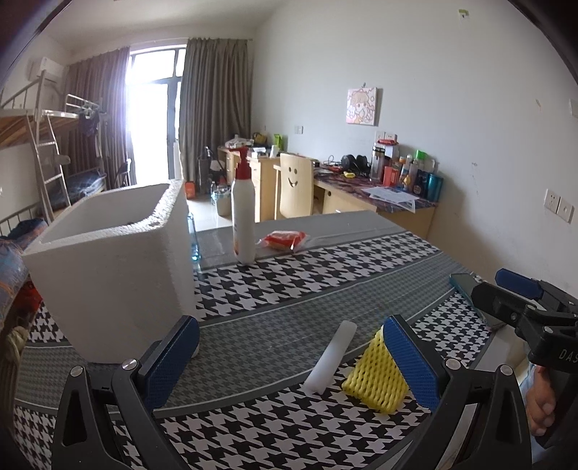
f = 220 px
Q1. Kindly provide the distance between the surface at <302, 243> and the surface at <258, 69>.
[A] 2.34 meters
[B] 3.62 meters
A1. [B]

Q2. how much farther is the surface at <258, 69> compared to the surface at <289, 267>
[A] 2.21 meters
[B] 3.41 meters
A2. [A]

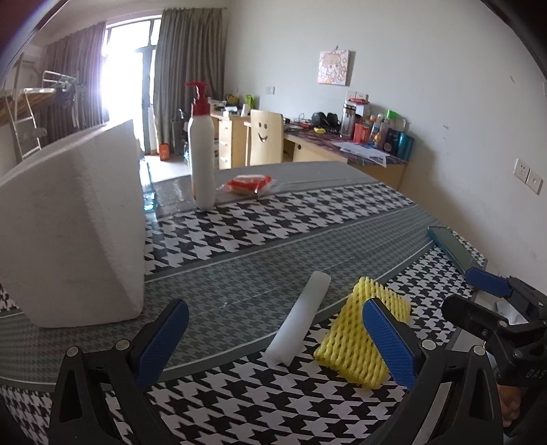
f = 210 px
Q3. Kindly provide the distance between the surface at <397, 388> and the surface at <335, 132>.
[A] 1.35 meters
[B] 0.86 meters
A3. [A]

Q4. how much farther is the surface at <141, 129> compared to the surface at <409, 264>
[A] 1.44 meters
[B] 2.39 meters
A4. [B]

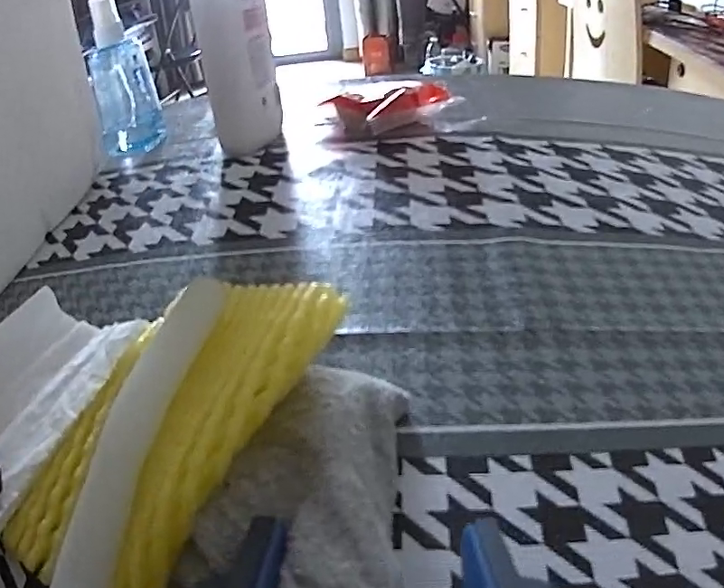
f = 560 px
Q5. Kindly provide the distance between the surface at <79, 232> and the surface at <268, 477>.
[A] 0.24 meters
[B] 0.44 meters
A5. [A]

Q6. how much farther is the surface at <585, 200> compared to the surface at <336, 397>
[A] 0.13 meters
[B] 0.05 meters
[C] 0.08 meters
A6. [A]

